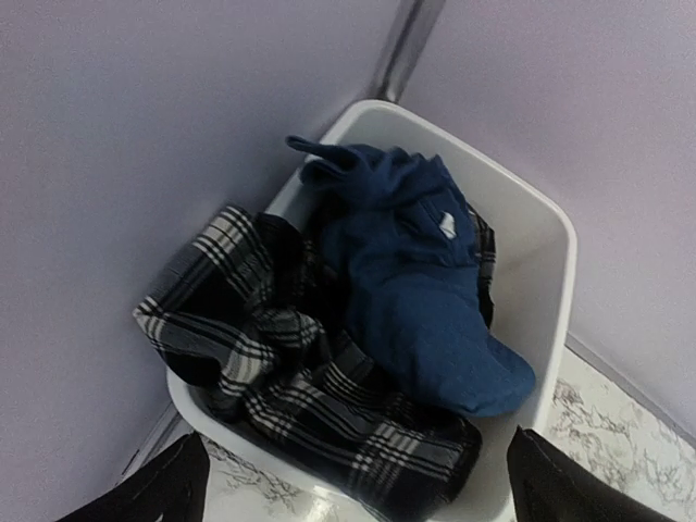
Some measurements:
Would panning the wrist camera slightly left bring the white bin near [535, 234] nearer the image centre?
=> No.
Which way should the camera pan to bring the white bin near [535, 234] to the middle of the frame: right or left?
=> Right.
